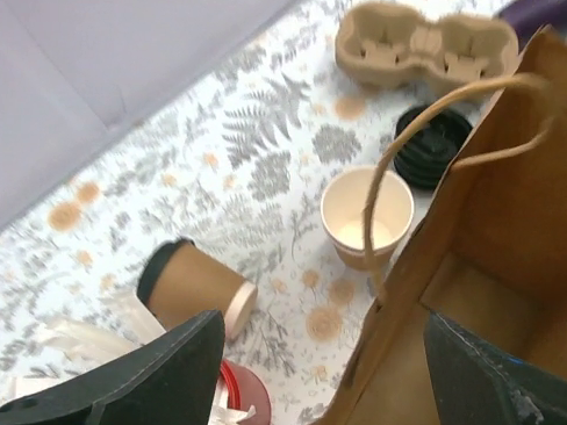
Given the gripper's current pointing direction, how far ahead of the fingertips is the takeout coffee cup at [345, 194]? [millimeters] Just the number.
252
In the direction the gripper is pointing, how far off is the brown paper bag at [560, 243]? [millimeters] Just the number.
171
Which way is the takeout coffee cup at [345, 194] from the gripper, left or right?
right
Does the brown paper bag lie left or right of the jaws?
right
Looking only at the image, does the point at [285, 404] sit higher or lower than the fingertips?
lower
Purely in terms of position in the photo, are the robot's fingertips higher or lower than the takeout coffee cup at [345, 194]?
lower
